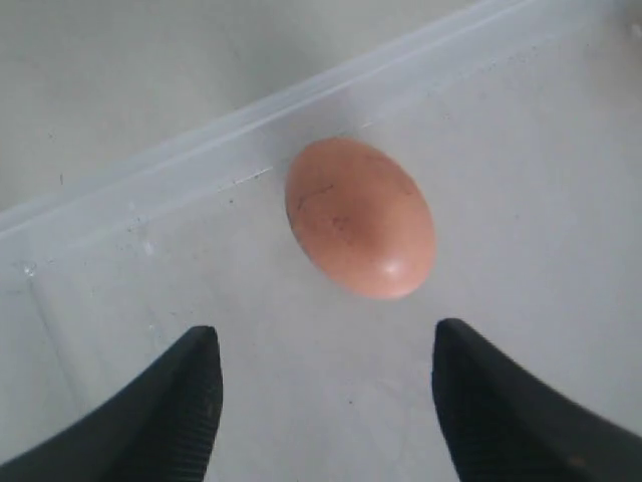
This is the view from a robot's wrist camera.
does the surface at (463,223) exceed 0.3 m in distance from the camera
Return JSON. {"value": false}
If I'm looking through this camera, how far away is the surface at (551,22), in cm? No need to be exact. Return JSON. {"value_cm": 19}
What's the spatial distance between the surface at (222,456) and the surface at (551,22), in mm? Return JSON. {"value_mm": 210}
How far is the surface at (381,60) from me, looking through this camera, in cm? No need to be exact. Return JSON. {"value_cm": 19}
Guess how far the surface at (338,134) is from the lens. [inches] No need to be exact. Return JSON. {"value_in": 8}
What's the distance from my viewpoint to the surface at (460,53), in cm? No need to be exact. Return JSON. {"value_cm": 19}
